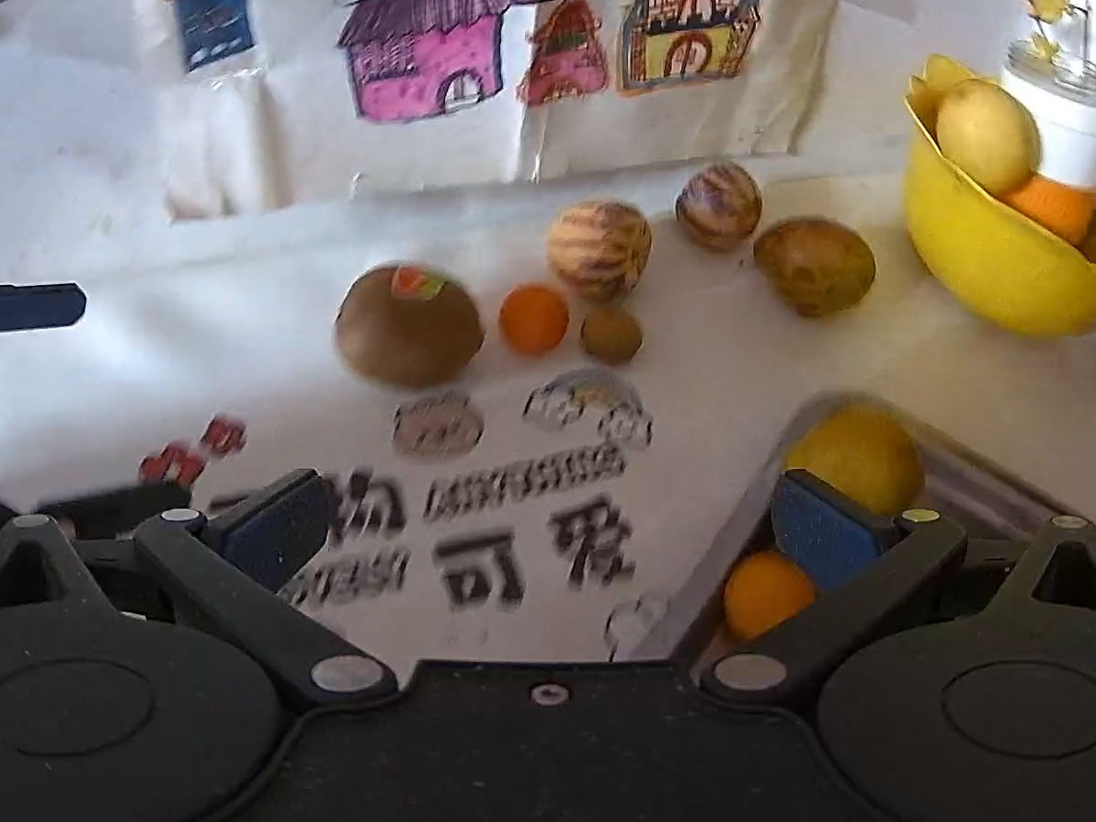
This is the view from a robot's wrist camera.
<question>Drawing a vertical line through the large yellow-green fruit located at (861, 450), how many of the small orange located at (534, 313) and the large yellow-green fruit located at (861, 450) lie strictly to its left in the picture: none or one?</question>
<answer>one</answer>
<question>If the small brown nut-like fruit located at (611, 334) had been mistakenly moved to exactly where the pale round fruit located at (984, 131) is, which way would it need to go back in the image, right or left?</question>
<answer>left</answer>
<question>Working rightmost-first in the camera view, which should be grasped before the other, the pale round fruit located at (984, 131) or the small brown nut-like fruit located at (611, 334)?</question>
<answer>the pale round fruit</answer>
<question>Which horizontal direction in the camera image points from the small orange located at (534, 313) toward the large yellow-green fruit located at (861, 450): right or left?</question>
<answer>right</answer>
